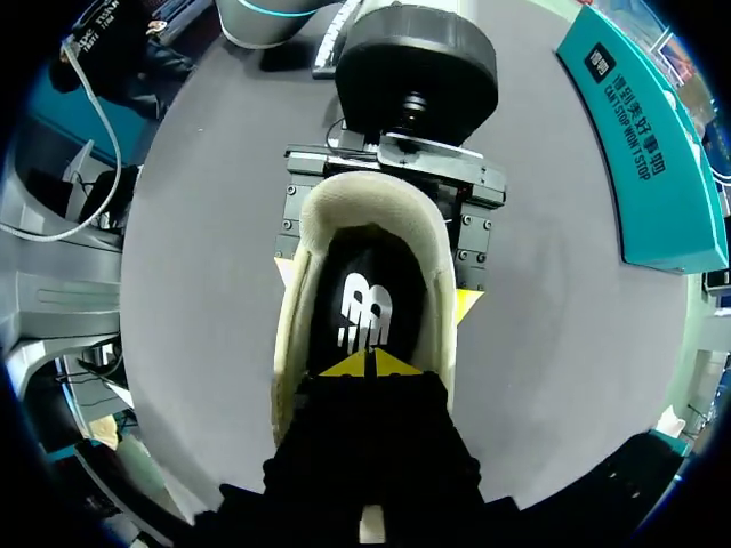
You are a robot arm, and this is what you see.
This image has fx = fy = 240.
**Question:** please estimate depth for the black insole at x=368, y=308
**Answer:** about 13.4 centimetres

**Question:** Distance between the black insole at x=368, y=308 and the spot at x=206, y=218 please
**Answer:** about 18.0 centimetres

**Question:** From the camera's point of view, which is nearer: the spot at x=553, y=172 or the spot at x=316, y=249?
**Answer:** the spot at x=316, y=249

